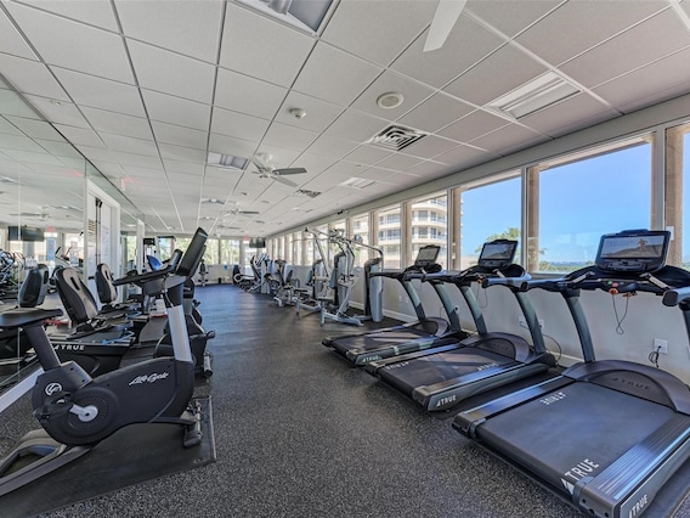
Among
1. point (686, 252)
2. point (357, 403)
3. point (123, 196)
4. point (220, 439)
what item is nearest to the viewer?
point (220, 439)

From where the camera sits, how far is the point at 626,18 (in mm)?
1936

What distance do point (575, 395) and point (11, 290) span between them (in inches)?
301

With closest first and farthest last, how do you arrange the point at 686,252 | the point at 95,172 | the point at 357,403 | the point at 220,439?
the point at 220,439
the point at 357,403
the point at 686,252
the point at 95,172

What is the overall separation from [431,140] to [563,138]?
5.17 ft

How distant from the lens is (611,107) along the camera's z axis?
3043 millimetres

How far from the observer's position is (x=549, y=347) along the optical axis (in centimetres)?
368

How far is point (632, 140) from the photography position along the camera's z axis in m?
3.26

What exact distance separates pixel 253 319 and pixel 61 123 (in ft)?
13.7

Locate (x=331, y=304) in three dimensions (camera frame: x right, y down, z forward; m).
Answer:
(-0.39, 1.12, 7.00)

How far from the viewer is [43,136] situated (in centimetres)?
340

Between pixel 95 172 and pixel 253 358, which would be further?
pixel 95 172

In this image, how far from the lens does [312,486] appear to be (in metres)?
1.52

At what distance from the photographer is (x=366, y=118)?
10.3 ft

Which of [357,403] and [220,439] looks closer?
[220,439]

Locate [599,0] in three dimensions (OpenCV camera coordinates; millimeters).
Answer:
(1493, -1530, 1797)

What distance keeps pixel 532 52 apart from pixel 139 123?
3.84 meters

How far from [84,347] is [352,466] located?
2.88m

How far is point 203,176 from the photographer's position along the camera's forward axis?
16.7ft

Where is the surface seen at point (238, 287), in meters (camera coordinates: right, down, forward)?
(-4.71, 1.25, 12.18)

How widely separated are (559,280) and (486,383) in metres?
1.17

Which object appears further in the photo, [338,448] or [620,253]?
[620,253]

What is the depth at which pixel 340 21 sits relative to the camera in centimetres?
185
